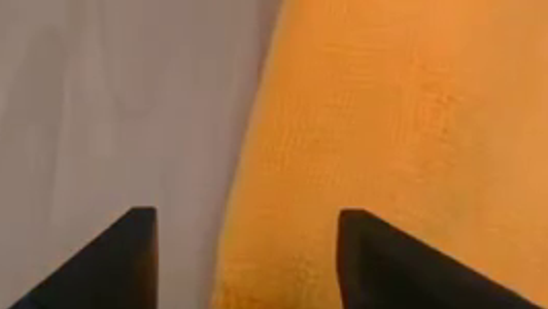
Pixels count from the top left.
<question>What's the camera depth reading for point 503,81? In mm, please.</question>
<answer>166 mm</answer>
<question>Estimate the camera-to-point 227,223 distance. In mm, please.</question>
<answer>146 mm</answer>
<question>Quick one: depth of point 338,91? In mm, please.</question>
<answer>157 mm</answer>
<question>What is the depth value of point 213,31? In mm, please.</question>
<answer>164 mm</answer>
